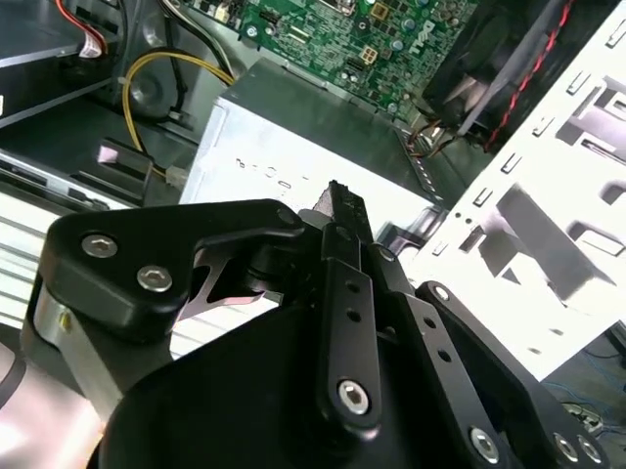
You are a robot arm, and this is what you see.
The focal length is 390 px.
> please estimate depth for the surface at (x=534, y=297)
Answer in metres. Format: JSON
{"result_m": 0.458}
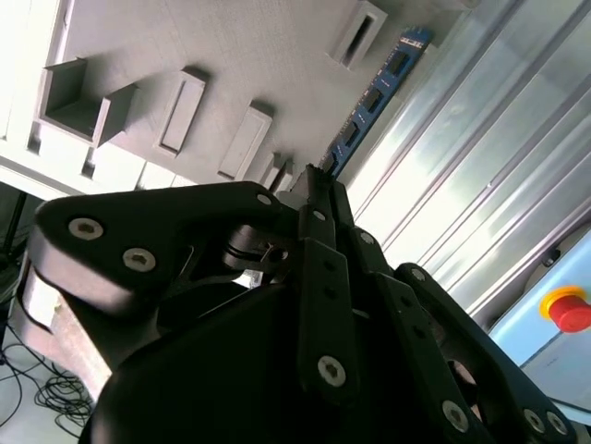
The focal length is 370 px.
> please estimate depth for the surface at (x=526, y=202)
Answer in metres. Format: JSON
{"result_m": 0.293}
